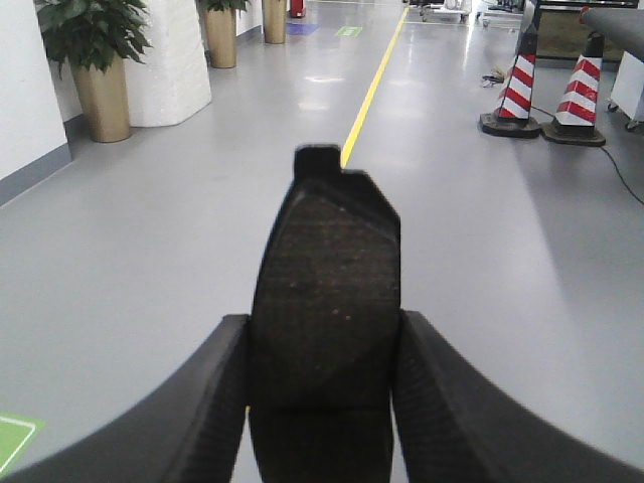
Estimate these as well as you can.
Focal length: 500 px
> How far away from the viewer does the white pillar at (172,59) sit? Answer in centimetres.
314.5 centimetres
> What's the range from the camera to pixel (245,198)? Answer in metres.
2.402 metres
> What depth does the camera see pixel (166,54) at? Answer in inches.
121.2 inches
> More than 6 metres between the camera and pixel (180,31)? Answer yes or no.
no
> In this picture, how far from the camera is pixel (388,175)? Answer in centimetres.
267.4 centimetres
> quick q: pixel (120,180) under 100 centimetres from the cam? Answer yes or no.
no
